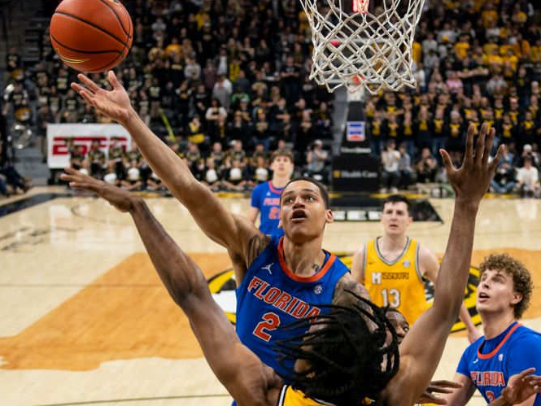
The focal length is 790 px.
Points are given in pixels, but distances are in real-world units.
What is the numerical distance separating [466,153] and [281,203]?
4.41ft

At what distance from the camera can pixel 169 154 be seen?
2.86 m

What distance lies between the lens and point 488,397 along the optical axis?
3.75 meters

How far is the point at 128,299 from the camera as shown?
26.9 ft

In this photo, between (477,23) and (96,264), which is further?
(477,23)

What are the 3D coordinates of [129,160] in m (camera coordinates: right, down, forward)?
(-2.97, -0.89, 16.74)

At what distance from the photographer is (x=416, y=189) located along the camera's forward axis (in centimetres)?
1623

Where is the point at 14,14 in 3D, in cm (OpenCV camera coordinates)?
(-696, -513, 2163)

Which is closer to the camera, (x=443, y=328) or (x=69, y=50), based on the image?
(x=443, y=328)

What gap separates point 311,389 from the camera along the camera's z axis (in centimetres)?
207

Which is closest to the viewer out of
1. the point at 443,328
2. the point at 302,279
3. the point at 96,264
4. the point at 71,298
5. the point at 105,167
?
the point at 443,328

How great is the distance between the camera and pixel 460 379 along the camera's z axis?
3.77 meters

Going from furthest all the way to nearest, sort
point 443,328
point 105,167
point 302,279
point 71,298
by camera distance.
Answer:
point 105,167 → point 71,298 → point 302,279 → point 443,328

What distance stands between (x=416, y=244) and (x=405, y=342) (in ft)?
11.3

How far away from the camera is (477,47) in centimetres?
1822

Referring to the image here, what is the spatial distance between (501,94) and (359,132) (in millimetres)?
4164

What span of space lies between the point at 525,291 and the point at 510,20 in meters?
16.9

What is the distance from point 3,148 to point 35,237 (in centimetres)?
520

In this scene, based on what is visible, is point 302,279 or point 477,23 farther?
point 477,23

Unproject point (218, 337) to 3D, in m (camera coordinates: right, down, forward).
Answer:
(-0.14, 0.37, 2.16)

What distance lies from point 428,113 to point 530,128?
7.04ft

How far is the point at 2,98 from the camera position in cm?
1922

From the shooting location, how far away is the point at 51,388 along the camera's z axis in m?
5.79
